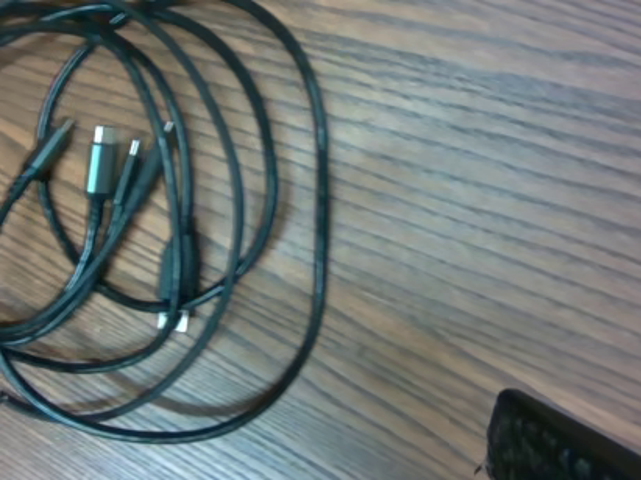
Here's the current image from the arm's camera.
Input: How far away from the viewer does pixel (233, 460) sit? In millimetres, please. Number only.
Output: 218
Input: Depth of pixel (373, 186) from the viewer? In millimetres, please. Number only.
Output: 209
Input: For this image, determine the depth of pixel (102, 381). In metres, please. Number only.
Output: 0.220
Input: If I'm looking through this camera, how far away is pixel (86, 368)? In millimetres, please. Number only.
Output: 215
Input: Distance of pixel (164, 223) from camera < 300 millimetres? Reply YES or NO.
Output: YES
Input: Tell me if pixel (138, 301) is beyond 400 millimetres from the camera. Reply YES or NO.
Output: NO
